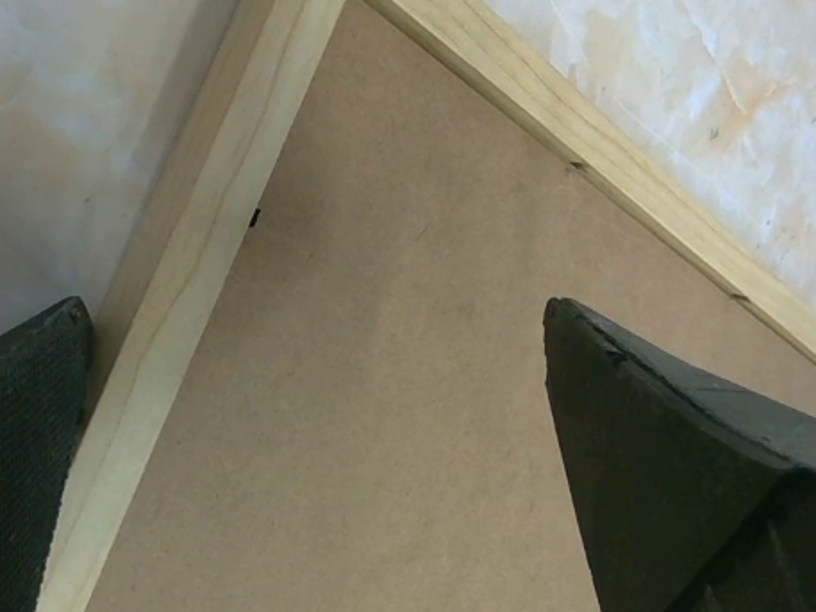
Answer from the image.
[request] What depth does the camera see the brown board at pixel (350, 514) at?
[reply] Measured from the camera, the brown board is 19.6 cm away.
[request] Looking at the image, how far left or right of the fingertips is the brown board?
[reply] The lateral move that lines the hand up with the brown board is 0.8 cm to the right.
